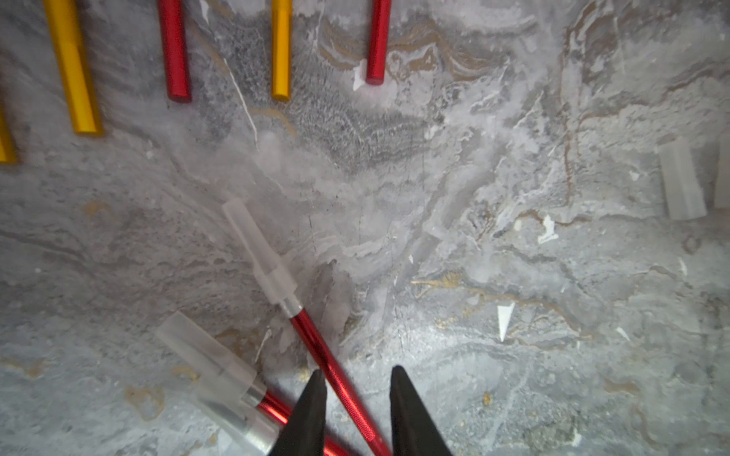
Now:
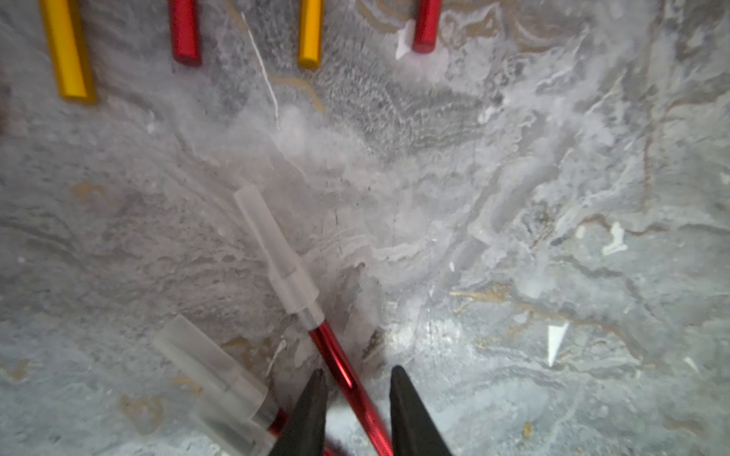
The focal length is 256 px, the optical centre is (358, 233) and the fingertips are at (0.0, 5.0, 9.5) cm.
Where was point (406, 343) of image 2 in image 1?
[376, 327]
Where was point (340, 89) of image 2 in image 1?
[308, 117]
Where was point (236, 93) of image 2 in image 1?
[221, 123]
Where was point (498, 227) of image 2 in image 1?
[448, 224]
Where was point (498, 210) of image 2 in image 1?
[446, 210]
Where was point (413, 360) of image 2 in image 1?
[383, 342]
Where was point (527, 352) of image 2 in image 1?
[481, 330]
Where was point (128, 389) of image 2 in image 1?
[133, 380]
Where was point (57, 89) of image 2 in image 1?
[72, 126]
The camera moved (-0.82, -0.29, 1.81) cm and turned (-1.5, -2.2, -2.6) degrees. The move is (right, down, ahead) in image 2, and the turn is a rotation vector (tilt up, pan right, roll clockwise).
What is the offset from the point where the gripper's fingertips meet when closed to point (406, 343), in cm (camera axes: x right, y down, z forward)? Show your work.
Match in image 1: (376, 327)
Lens distortion: small
Without the rotation = (376, 327) rotated by (1.5, 2.2, 2.6) degrees = (382, 321)
Shift in x = 382 - 406 = -24 px
Pixels from centre = 382 - 358 = 24 px
Depth = (focal length × move right - pixels from centre × move ahead) / shift = (256 × (-0.82) - 24 × 1.81) / (-24) = (-209.92 - 43.44) / (-24) = -253.36 / (-24) = 10.6 cm
Right of the camera ≈ 2.0 cm
Down from the camera ≈ 4.2 cm
From the fingertips = (right, down, depth) - fingertips = (2.0, 4.2, 10.6) - (0.0, 5.0, 9.5) = (2.0, -0.8, 1.1) cm
Between the fingers? maybe
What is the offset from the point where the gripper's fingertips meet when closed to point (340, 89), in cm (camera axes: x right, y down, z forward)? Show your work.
Match in image 1: (308, 117)
Lens distortion: small
Without the rotation = (308, 117) rotated by (1.5, 2.2, 2.6) degrees = (323, 108)
Shift in y = 108 - 89 = 19 px
Pixels from centre = 108 - 233 = -125 px
Depth = (focal length × move down - pixels from centre × move ahead) / shift = (256 × (-0.29) - (-125) × 1.81) / 19 = (-74.24 - (-226.25)) / 19 = 152.01 / 19 = 8.0 cm
Right of the camera ≈ -0.6 cm
Down from the camera ≈ -4.2 cm
From the fingertips = (right, down, depth) - fingertips = (-0.6, -4.2, 8.0) - (0.0, 5.0, 9.5) = (-0.6, -9.2, -1.5) cm
Between the fingers? no
